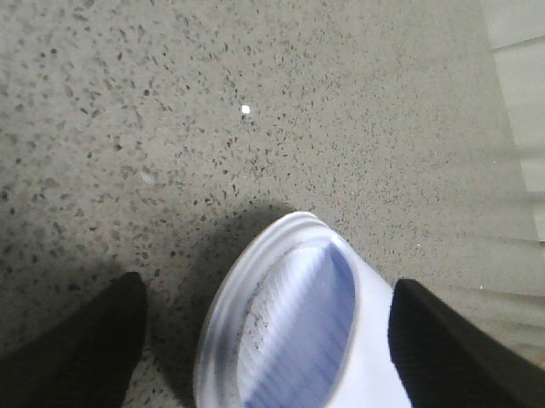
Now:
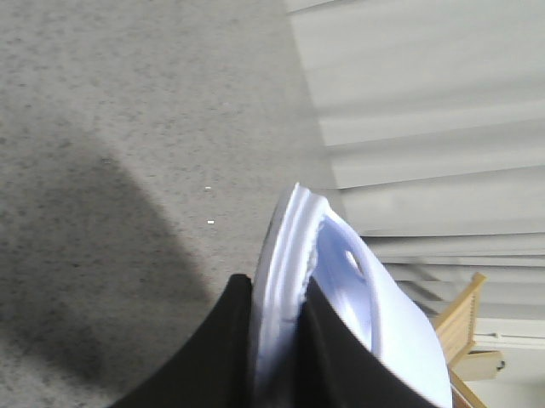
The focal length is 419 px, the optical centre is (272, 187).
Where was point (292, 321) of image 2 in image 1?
moved
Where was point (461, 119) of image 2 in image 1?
out of view
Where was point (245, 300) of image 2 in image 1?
on the gripper
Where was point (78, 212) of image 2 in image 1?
hidden
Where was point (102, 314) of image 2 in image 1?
hidden
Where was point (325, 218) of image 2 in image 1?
moved
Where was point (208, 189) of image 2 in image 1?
[418, 246]
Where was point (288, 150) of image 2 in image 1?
[492, 199]
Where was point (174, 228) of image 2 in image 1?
hidden
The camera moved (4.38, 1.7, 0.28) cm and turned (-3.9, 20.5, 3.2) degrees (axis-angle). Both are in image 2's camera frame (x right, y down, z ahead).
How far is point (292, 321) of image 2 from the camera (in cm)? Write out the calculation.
Same point in image 1: it moved, so can't triangulate
Estimated depth ≈ 9.3 cm
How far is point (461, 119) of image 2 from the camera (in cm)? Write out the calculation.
Same point in image 1: out of view, so can't triangulate
Estimated depth ≈ 63.4 cm
